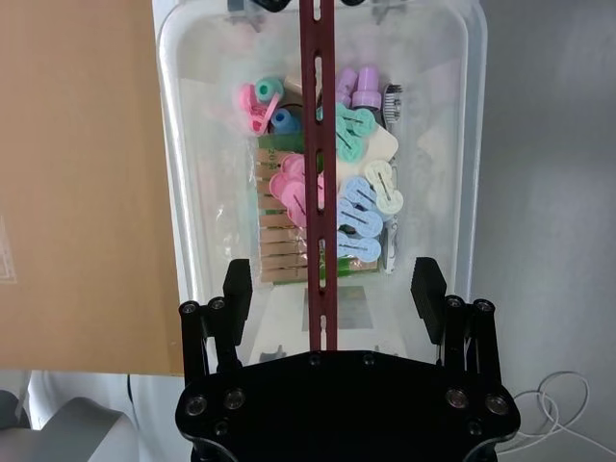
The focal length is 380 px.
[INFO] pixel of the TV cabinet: not in this picture
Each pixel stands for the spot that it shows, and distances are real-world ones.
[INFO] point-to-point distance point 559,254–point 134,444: 26 inches
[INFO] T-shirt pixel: not in this picture
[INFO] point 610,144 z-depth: 16 inches
